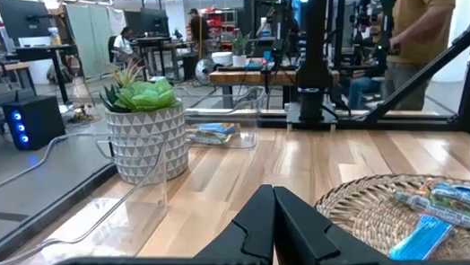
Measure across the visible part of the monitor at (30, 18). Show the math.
Real size ≈ 59.8 cm
Endpoints: (2, 18), (51, 18)
Size in pixels = 51 - 2 = 49 px
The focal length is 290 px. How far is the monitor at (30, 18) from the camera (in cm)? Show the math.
Distance from the camera = focal length * real size / size in pixels = 290 * 59.8 / 49 = 353.9 cm
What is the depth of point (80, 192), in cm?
46.5
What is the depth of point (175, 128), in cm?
50.1
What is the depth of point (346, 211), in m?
0.40
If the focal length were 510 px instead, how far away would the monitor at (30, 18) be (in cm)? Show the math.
Distance from the camera = focal length * real size / size in pixels = 510 * 59.8 / 49 = 622.4 cm
